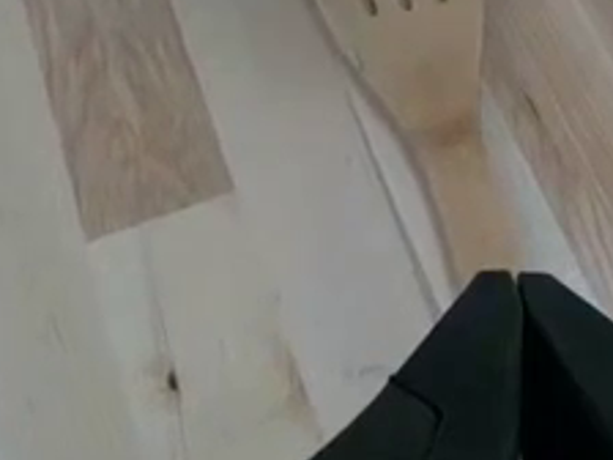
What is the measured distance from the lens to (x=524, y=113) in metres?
0.280

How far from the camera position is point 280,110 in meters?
0.288

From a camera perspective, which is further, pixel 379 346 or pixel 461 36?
pixel 461 36

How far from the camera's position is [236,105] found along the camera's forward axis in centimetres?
29.0

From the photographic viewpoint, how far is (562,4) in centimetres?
29.4

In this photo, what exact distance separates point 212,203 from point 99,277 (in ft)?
0.126

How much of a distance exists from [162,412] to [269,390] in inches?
1.16

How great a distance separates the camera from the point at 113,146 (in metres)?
0.288

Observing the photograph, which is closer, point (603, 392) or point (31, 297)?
point (603, 392)

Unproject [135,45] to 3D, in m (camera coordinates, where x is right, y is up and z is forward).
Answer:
(-0.056, 0.062, 0.302)

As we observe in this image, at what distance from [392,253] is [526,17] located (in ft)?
0.317

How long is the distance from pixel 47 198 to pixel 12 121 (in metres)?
0.030

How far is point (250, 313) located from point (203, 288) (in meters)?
0.016

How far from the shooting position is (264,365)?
10.20 inches

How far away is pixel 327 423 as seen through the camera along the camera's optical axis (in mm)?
252

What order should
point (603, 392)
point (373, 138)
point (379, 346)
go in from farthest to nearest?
1. point (373, 138)
2. point (379, 346)
3. point (603, 392)

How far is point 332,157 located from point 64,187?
0.082 metres

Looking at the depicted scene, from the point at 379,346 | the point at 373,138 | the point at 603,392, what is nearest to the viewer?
the point at 603,392

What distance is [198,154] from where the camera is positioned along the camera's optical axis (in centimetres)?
28.5

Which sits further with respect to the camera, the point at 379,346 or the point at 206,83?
the point at 206,83

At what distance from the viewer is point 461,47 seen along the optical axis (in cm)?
29.0

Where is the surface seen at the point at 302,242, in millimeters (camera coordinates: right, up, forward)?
(0, -3, 271)

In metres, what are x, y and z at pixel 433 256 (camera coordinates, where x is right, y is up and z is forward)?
(0.039, -0.008, 0.266)
